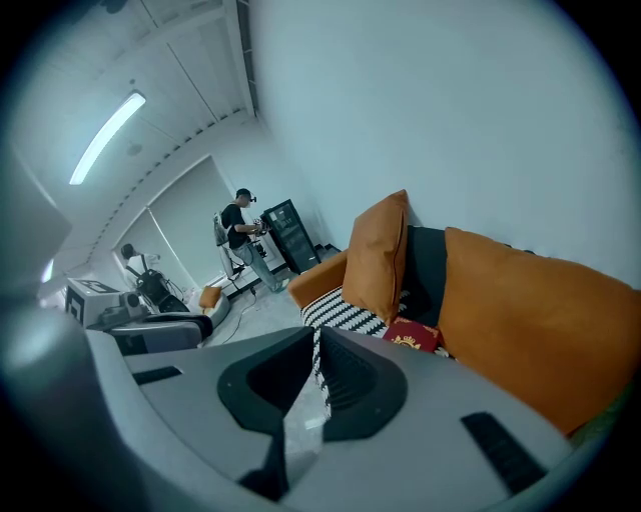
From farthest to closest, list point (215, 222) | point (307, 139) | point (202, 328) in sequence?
point (215, 222), point (307, 139), point (202, 328)

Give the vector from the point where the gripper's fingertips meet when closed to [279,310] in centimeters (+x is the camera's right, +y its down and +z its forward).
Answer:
(-48.0, 60.5, 158.6)

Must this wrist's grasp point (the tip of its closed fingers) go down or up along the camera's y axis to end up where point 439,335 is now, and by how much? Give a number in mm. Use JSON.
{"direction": "down", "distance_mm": 204}

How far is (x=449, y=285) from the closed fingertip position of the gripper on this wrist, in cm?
39.7

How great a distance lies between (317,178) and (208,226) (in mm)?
2275

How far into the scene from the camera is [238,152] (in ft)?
6.844

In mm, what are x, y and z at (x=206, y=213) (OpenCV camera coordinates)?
(-2069, -742, 2323)

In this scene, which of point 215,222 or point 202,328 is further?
point 215,222

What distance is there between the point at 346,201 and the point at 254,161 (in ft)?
6.676

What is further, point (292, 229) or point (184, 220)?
point (184, 220)

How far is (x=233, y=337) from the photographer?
1.586 meters

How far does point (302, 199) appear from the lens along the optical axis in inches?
97.37

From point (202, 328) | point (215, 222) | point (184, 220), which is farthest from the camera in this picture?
point (184, 220)

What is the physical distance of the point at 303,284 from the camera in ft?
3.005

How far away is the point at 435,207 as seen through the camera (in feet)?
1.482

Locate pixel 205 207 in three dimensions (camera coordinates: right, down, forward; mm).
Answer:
(-2079, -847, 2291)

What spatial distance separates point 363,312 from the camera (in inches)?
26.33

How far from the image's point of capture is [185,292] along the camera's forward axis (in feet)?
8.394

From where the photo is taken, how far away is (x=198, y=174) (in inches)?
82.25

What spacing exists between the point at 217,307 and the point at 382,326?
95.88 inches

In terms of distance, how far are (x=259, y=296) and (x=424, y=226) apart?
2.310 metres

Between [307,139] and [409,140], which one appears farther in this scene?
[307,139]

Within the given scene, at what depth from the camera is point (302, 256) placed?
2080 millimetres

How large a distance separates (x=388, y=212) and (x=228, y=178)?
2.660 m

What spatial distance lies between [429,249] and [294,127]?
4.851 feet

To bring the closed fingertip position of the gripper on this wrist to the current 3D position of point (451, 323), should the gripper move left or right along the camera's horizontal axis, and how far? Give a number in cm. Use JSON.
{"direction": "right", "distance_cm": 35.9}

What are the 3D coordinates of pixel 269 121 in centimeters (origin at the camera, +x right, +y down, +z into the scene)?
(-73.7, -190.6, 170.4)
